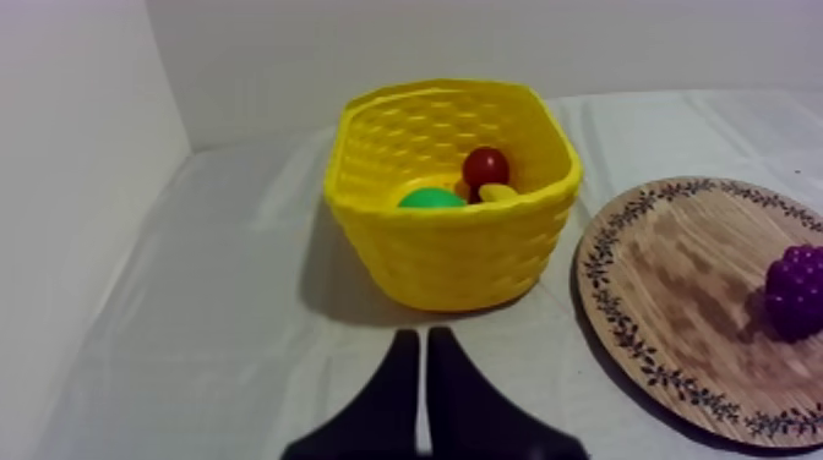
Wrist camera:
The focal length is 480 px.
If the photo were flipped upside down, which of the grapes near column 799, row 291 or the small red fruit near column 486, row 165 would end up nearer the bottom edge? the small red fruit
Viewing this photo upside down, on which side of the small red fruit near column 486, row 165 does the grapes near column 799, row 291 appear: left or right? left
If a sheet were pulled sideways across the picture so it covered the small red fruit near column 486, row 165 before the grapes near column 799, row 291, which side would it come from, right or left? left
